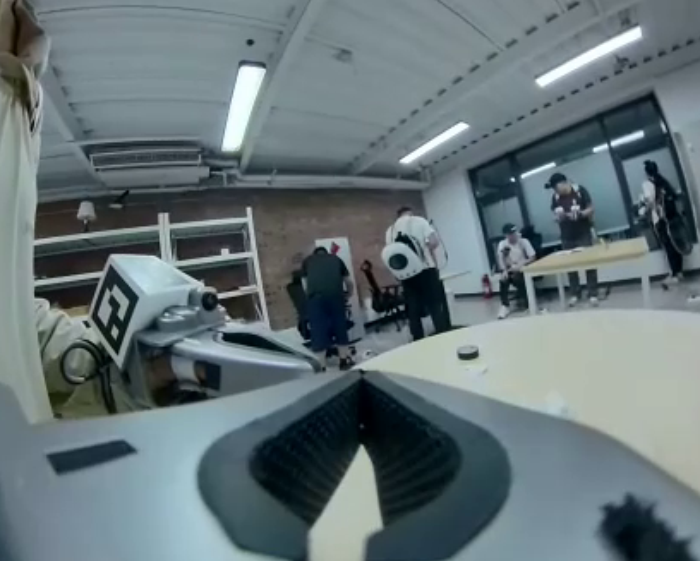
I'm trying to tell which is farther from the camera, the surface at (474, 261) or the surface at (211, 175).
The surface at (474, 261).
Which has the lower depth value, the surface at (287, 163) or the surface at (460, 225)?
The surface at (287, 163).
Please report how much more distance separates the camera from the surface at (364, 205) than from the surface at (434, 115).
~1.87 meters.
Need depth of the surface at (206, 103) from the camera.
~2.05 meters.
